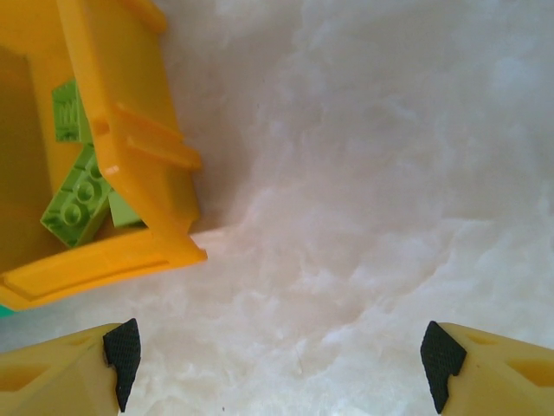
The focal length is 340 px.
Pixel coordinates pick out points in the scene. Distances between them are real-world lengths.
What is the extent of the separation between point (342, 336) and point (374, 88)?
0.13m

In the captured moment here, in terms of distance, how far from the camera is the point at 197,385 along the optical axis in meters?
0.20

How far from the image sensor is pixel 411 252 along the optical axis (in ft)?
0.54

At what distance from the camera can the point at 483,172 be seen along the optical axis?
0.16m

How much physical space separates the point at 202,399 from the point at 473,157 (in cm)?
19.4

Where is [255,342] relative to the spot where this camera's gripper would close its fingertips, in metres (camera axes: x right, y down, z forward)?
(-0.012, 0.037, 0.093)

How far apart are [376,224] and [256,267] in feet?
0.22

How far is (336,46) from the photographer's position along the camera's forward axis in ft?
0.59

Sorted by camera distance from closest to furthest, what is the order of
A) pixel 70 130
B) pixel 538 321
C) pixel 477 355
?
pixel 477 355 → pixel 538 321 → pixel 70 130

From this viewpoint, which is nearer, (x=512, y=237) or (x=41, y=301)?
(x=512, y=237)

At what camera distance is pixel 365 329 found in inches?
6.72

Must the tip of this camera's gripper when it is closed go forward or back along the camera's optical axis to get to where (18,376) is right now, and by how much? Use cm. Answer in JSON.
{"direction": "back", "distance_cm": 2.3}

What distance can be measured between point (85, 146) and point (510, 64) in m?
0.23

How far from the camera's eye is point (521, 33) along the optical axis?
156mm

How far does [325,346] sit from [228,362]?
0.06 meters

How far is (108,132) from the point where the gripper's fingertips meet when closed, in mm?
95

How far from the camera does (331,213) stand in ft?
0.58

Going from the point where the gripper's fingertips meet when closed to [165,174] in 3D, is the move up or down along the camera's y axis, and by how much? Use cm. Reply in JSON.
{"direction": "up", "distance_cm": 5.3}

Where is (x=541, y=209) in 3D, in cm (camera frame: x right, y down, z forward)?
(11.9, -0.1, 15.1)

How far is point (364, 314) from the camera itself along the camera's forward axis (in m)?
0.17

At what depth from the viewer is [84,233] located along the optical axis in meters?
0.20

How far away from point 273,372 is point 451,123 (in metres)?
0.16

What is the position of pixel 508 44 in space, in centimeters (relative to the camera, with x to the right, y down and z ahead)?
(10.8, -7.8, 15.7)

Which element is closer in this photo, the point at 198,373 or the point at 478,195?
the point at 478,195

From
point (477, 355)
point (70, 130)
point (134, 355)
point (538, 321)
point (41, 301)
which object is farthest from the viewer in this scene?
point (70, 130)

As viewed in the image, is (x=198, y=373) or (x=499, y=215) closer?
(x=499, y=215)

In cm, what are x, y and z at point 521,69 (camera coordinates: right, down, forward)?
(11.3, -6.5, 15.5)
